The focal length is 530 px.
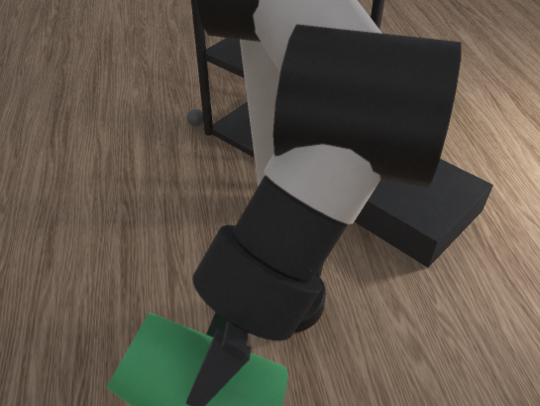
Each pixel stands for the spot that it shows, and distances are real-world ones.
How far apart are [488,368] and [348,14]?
62.7cm

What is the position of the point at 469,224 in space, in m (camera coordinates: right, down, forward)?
(0.360, 0.040, 0.975)

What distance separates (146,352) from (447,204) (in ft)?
2.26

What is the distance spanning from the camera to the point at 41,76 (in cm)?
133.4

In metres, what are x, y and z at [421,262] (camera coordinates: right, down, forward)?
(0.257, 0.101, 0.909)

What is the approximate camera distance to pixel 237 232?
0.35 meters

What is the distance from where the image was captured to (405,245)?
91.4 centimetres

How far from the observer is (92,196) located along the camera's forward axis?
40.30 inches

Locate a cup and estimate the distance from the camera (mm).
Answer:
(168, 384), 352 mm

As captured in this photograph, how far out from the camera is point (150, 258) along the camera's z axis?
35.96 inches

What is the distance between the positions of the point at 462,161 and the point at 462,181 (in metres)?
0.16

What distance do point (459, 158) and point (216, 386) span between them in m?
0.91

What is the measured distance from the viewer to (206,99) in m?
1.10

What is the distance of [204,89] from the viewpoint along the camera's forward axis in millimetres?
1078

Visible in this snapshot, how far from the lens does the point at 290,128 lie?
0.32 meters
